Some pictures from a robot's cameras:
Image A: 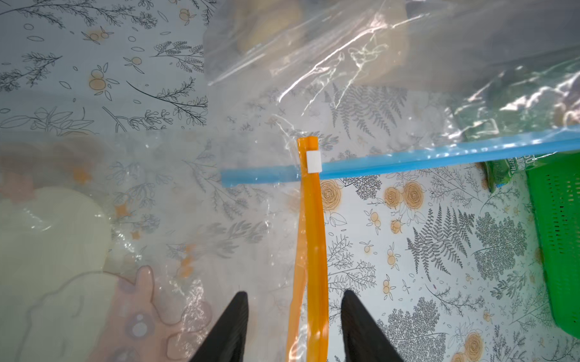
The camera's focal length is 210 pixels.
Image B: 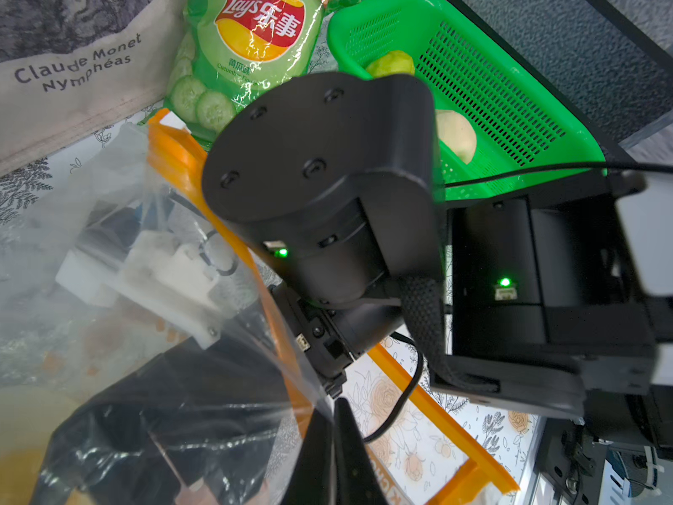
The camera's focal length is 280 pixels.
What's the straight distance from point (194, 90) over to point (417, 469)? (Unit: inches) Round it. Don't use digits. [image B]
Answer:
Fifteen inches
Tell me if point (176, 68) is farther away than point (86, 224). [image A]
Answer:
Yes
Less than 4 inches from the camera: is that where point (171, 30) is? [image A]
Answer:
No
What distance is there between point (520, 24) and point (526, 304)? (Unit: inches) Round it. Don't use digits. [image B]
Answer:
Twenty inches
